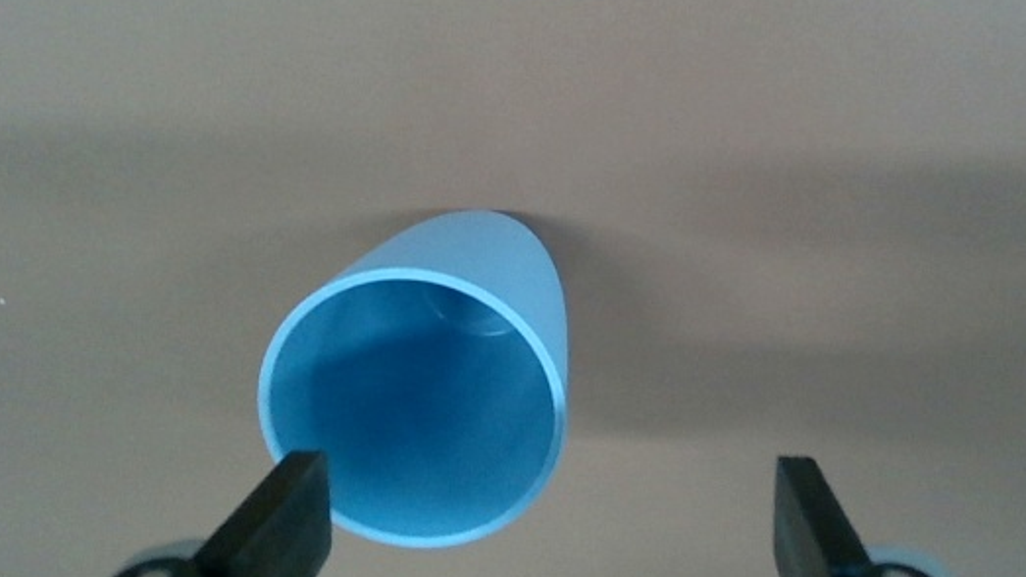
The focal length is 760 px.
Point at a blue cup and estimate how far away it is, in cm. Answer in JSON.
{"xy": [418, 369], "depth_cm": 26.8}
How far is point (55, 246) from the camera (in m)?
0.295
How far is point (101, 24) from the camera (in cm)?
27.3
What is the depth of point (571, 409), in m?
0.307
